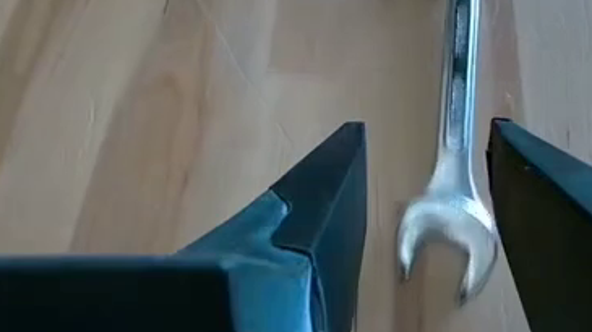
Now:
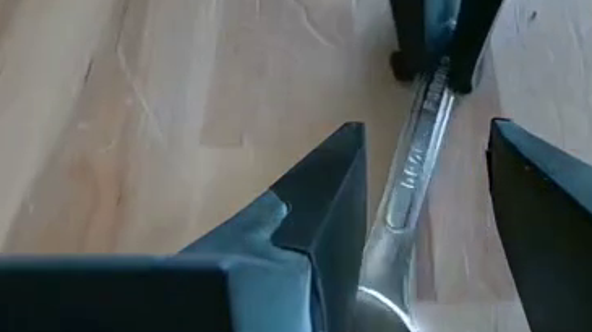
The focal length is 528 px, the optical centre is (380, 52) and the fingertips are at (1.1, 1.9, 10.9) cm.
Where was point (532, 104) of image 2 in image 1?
[544, 58]
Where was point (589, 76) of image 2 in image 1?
out of view
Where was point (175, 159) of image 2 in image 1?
[247, 82]
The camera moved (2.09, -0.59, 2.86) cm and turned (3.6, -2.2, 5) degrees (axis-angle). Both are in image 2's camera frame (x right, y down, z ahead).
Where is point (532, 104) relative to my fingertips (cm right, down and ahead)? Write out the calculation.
In image 1: (544, 58)
Lens distortion: small
Corrected for the turn = (544, 58) rotated by (-3.6, 2.2, -5) degrees = (568, 76)
Disparity in x = 568 − 532 = 36 px
Pixels from centre = 568 − 380 = 188 px
Depth = (focal length × move right − pixels from centre × move ahead) / disparity = (528 × 2.09 − 188 × 2.86) / 36 = (1103.52 − 537.68) / 36 = 565.84 / 36 = 15.7 cm
Right of the camera = (x − centre x) × depth / focal length = (532 − 380) × 15.7 / 528 = 4.5 cm
Down from the camera = (y − centre y) × depth / focal length = (104 − 52) × 15.7 / 528 = 1.5 cm
Offset = (right, down, depth) − fingertips = (4.5, 1.5, 15.7) − (1.1, 1.9, 10.9) = (3.4, -0.4, 4.8) cm
Between the fingers? no
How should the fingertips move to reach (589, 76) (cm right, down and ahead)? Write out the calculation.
In image 1: out of view, so can't triangulate
Depth ≈ 16.0 cm
Right of the camera = (x − centre x) × depth / focal length = (589 − 380) × 16.0 / 528 = 6.3 cm
Down from the camera = (y − centre y) × depth / focal length = (76 − 52) × 16.0 / 528 = 0.7 cm
Offset = (right, down, depth) − fingertips = (6.3, 0.7, 16.0) − (1.1, 1.9, 10.9) = (5.2, -1.2, 5.1) cm
Between the fingers? no
